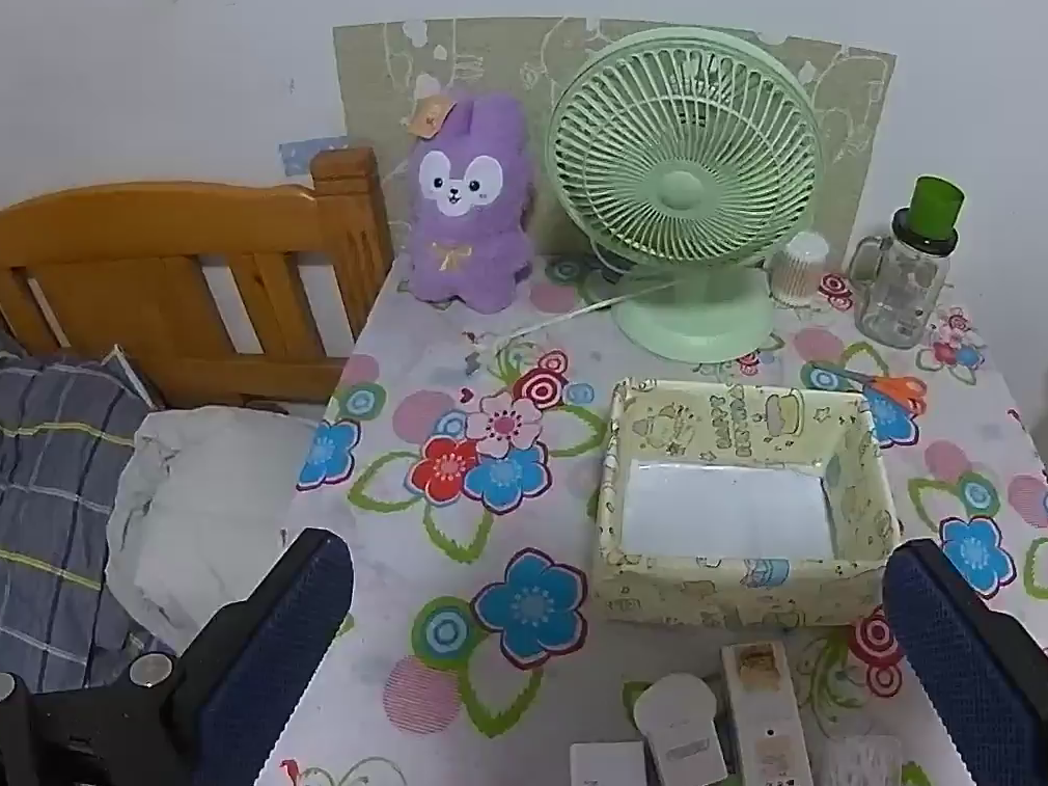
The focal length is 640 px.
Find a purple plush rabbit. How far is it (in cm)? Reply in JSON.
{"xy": [471, 175], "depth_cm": 60.9}
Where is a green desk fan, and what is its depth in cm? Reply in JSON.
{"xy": [685, 147], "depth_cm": 43.6}
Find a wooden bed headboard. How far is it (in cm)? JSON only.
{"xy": [114, 255], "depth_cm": 70.2}
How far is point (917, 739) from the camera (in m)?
0.356
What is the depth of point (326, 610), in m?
0.093
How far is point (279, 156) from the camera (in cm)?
66.4
